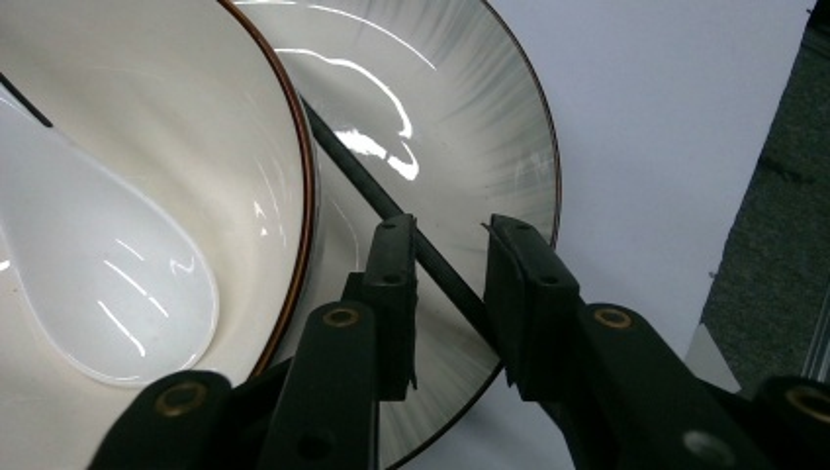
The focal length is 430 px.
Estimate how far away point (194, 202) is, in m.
0.126
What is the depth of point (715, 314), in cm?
81.2
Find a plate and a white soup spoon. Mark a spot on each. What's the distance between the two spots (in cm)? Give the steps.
Plate: at (470, 118), depth ≈ 13.7 cm
White soup spoon: at (106, 284), depth ≈ 10.9 cm
Difference across the image ≈ 11.0 cm
Depth difference = 13.7 − 10.9 = 2.8 cm
Total distance = √(difference across the image² + depth difference²) = √(11.0² + 2.8²) = 11.4 cm
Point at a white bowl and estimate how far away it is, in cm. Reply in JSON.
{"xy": [147, 118], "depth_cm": 12.2}
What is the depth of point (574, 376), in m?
0.071
